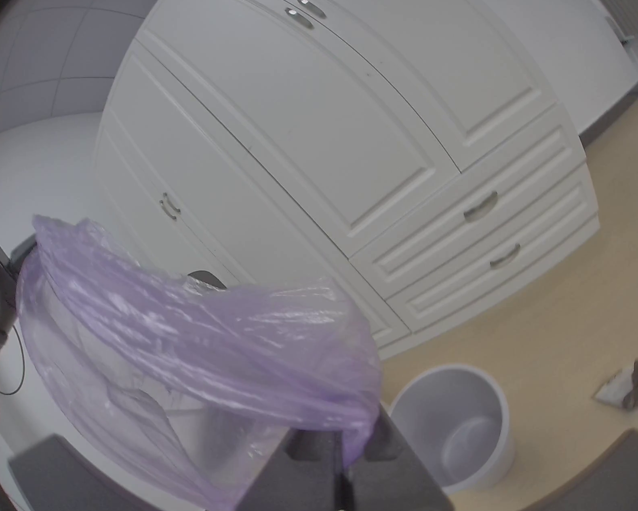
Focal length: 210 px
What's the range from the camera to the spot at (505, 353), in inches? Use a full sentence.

The camera is separated from the spot at (505, 353) by 16.0 inches.

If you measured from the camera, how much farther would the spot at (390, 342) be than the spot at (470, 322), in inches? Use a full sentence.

From the viewpoint, the spot at (390, 342) is farther than the spot at (470, 322) by approximately 5.3 inches.

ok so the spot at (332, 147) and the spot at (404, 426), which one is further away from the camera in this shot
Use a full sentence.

Between the spot at (332, 147) and the spot at (404, 426), the one lying at greater depth is the spot at (332, 147).

